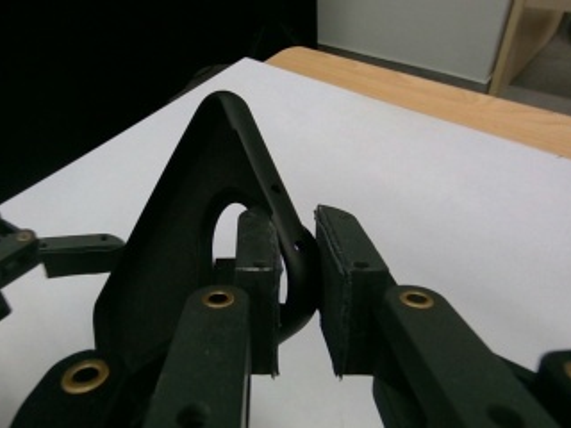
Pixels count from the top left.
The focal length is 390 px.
What's the camera's distance to point (250, 284)? Measure in metres. Round it.

0.07 metres or so.

Which is further off, point (514, 68) or point (470, 227)?

Point (514, 68) sits farther back.

Camera-to-point (309, 57) range? Measure in metres. Round it.

0.58 metres, roughly.

please estimate depth for point (555, 40)
Measure in metres. Round it.

Its depth is about 1.67 metres.

how far away is point (129, 222) from the camera in this shot
Measure in metres. Round it.

Its depth is about 0.36 metres.

Depth reading at point (475, 186)? Measure in metres. Round it.

It's 0.34 metres away.

Please give distance of point (129, 222) from point (309, 57). Measure in metres. Round it.

roughly 0.37 metres

